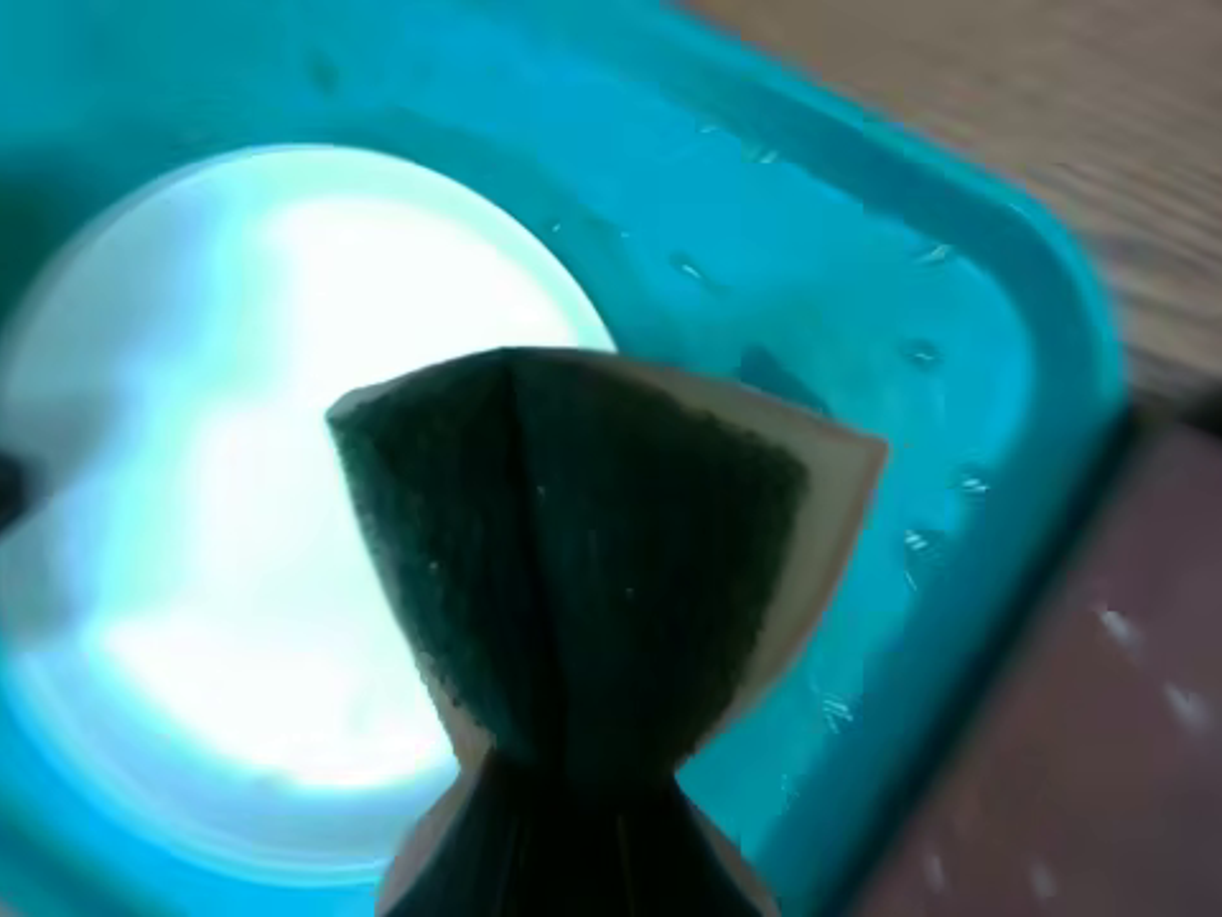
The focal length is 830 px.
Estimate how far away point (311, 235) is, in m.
0.234
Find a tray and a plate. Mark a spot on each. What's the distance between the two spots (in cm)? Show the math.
Tray: pixel (912, 332), depth ≈ 21.3 cm
Plate: pixel (248, 436), depth ≈ 24.2 cm
Offset in the image plane ≈ 18.5 cm
Depth offset = 24.2 - 21.3 = 2.9 cm
Total distance = √(offset in the image plane² + depth offset²) = √(18.5² + 2.9²) = 18.7 cm
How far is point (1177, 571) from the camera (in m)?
0.204
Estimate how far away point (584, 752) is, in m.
0.077
